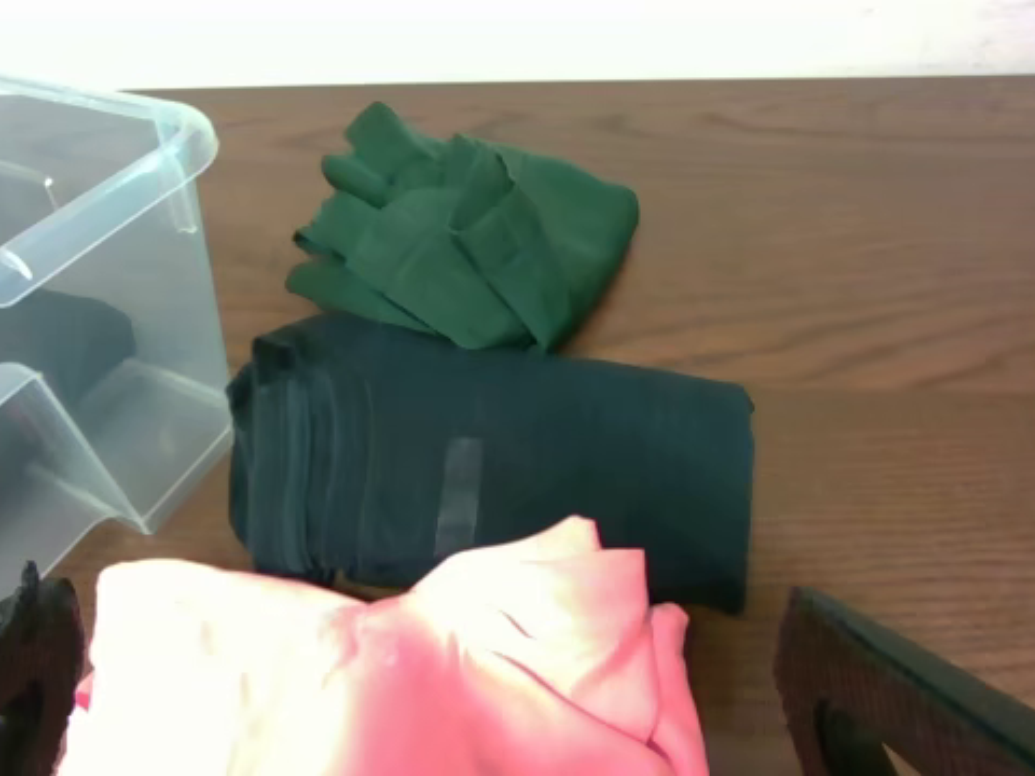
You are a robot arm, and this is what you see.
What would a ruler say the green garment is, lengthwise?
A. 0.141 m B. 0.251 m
A
